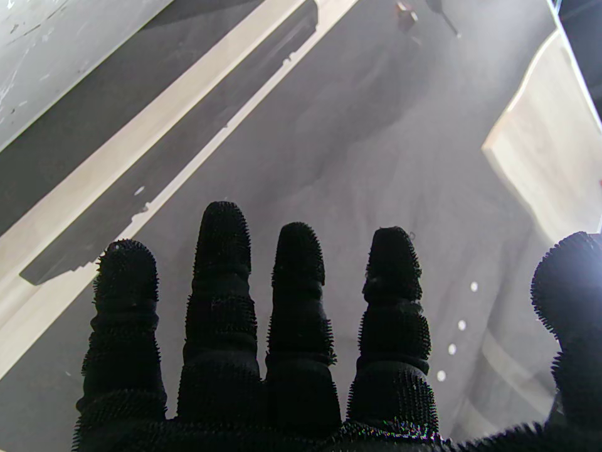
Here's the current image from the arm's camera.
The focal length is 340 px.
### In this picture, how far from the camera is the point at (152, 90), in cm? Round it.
About 44 cm

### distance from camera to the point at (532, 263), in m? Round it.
About 0.85 m

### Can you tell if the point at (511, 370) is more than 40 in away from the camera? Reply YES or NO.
NO

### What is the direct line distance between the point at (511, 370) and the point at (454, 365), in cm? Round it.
About 20 cm

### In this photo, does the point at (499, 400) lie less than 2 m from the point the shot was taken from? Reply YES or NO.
YES

